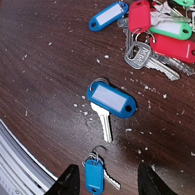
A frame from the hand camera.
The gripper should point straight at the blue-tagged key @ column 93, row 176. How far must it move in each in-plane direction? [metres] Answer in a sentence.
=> Depth aside, aligning with the blue-tagged key @ column 93, row 176 needs a move of 0.015 m left and 0.052 m down.
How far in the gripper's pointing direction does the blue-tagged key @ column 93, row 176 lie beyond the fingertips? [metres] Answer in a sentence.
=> The approach depth from the fingertips to the blue-tagged key @ column 93, row 176 is about 0.029 m.
